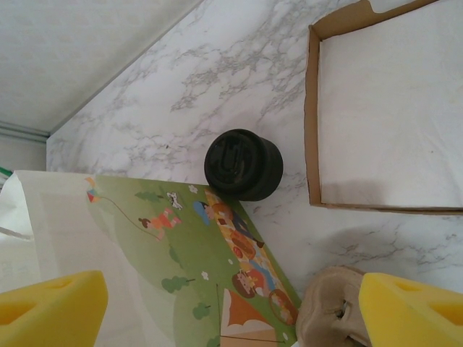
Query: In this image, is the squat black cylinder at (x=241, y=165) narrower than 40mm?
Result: No
